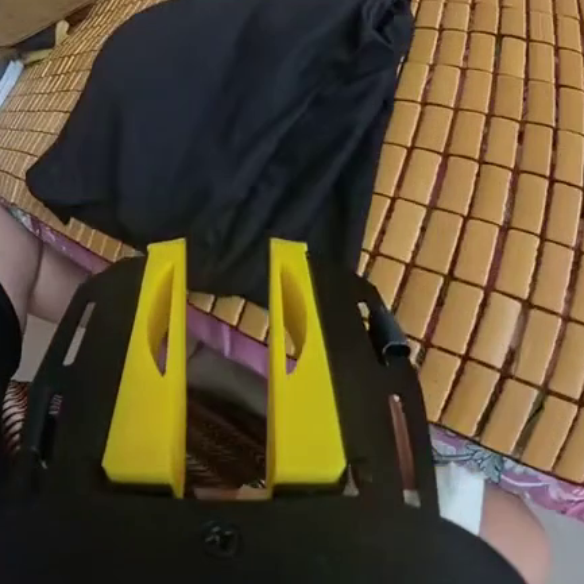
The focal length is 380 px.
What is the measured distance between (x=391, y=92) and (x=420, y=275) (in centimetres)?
14.0

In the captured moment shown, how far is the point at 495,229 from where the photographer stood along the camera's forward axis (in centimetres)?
21.7

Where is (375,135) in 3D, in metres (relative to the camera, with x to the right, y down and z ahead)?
(0.062, -0.108, 0.251)

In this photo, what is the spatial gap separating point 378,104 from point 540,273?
15.8cm

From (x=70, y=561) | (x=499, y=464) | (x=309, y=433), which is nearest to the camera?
(x=70, y=561)

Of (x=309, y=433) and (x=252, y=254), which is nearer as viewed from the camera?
(x=309, y=433)

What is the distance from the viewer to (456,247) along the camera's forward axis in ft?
0.736

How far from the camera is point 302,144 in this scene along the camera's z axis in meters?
0.266

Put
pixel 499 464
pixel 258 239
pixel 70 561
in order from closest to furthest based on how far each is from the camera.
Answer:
pixel 70 561 → pixel 499 464 → pixel 258 239

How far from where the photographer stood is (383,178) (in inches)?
9.86

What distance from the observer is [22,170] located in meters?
0.438

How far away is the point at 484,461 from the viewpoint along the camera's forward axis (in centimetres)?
19.5

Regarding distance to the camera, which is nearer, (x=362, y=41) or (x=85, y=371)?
(x=85, y=371)

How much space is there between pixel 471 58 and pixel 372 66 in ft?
0.263

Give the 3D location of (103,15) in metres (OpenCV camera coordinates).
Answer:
(-0.333, -0.507, 0.513)

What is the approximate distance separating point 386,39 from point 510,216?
0.556 ft

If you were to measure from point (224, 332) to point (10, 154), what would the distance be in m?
0.519

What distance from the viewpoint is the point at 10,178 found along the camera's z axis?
449 mm

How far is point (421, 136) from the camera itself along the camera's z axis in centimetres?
24.8

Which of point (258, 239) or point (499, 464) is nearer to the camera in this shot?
point (499, 464)

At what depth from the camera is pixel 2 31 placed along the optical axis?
47.0 cm

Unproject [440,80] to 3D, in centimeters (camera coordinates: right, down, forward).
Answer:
(11.9, -15.4, 25.1)

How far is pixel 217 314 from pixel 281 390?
7.98 inches
